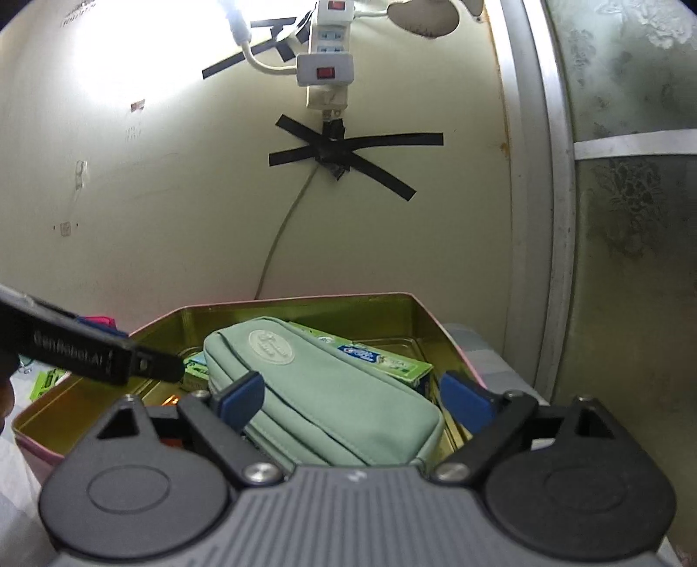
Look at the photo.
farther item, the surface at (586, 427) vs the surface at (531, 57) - the surface at (531, 57)
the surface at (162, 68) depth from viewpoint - 34.4 cm
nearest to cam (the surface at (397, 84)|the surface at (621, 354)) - the surface at (621, 354)
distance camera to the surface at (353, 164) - 40.1 cm
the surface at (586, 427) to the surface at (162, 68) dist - 60.9 cm
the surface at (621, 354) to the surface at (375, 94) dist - 45.1 cm
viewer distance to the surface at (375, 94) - 37.7 cm
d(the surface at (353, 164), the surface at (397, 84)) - 13.4 cm
